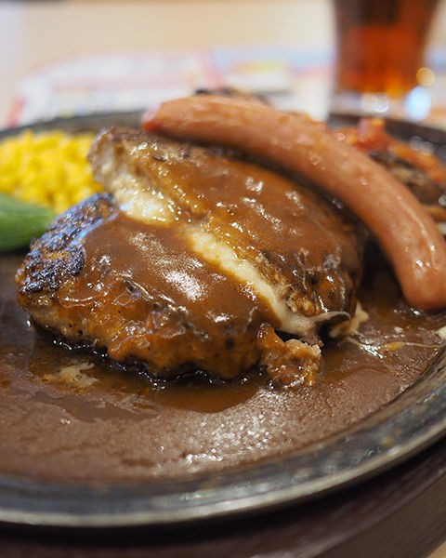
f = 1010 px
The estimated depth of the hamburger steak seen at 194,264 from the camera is 33cm.
